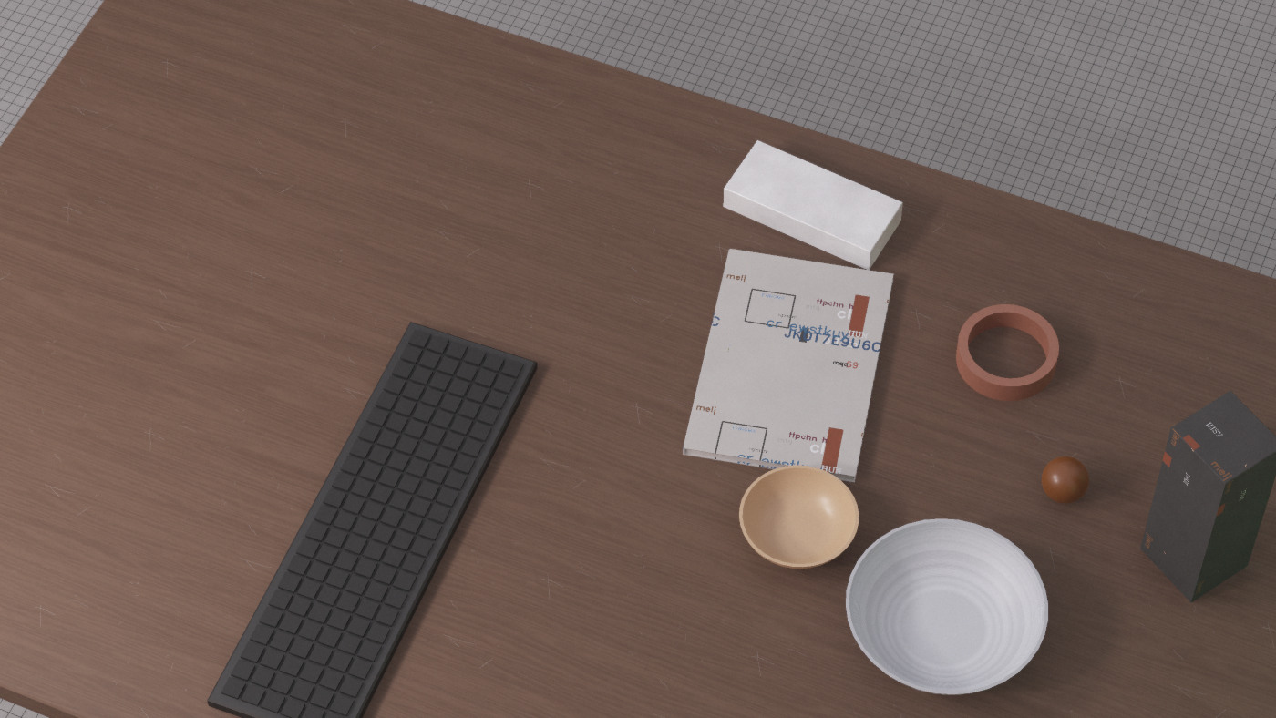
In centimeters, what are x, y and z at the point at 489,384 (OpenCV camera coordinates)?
(-13.8, 2.3, 270.2)

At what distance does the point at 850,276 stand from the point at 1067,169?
111.4 cm

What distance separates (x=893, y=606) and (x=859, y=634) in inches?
2.52

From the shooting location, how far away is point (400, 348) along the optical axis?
2.730 metres

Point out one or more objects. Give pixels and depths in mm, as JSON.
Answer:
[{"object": "ball", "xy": [1065, 479], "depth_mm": 2609}, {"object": "box", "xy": [813, 204], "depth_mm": 2803}]

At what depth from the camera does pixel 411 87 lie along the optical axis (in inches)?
115.45

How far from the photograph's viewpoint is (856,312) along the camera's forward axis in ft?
9.030

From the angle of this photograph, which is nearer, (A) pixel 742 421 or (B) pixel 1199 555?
(B) pixel 1199 555

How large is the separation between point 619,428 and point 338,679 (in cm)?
36.5

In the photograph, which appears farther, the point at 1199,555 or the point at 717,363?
the point at 717,363

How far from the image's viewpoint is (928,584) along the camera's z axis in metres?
2.588

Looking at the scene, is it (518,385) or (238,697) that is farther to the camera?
(518,385)

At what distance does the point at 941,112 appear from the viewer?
152.50 inches

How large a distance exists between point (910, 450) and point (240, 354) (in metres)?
0.638

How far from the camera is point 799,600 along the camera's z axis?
2586 millimetres

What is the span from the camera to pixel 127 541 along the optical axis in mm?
2628

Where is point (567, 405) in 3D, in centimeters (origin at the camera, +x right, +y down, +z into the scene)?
(-6.6, 4.3, 270.9)

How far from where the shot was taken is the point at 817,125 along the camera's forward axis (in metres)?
3.863
